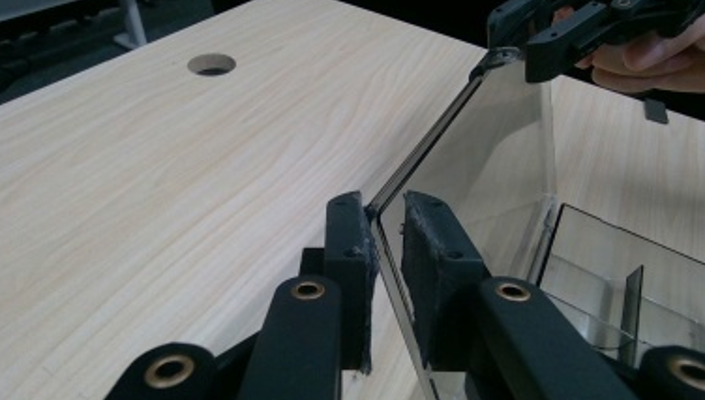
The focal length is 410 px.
Input: Along the viewing direction, how far away is the point at 229,188? Roughly is fine.
Output: 308 millimetres.
Input: What's the camera's distance to the point at 329,25? Roughly is fine.
Output: 523 millimetres.
Input: quick check: the point at 147,14 or the point at 537,14 closer to cam?
Output: The point at 537,14.
Input: delta depth the point at 280,275 vs the point at 302,299? Roughly is fine.
Output: 193 millimetres.
Input: distance from camera to the point at 670,288? Roughly is fine.
Output: 264 millimetres.
Input: Can you measure the point at 537,14 to the point at 302,299? Roughly is fine.
Output: 215 millimetres.
Input: Please determine how far apart the point at 670,288 and the point at 329,25 are. Roughly is fine.
Output: 450 millimetres.
